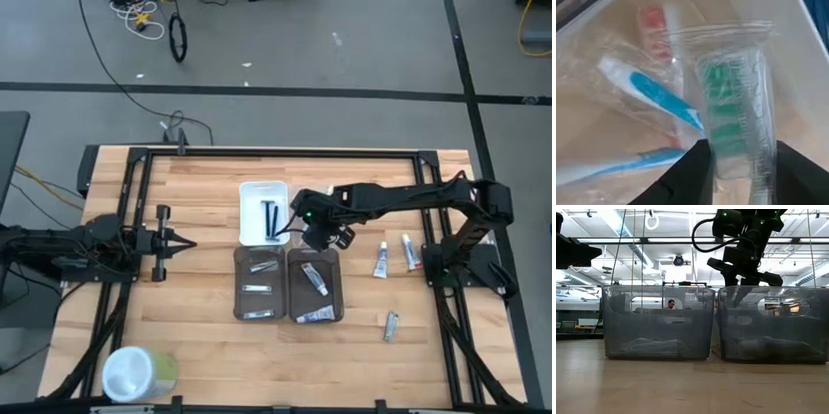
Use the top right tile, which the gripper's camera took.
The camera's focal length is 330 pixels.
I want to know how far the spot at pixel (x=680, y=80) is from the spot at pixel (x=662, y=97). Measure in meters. 0.013 meters.
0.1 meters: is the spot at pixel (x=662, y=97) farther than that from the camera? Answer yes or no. Yes.
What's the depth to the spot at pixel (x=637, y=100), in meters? 0.209 meters.
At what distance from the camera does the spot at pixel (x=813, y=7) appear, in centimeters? 20.7 centimeters.
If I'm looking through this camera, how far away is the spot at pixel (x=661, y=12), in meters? 0.179 meters.
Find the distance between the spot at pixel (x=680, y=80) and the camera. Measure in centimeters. 18.7 centimeters.
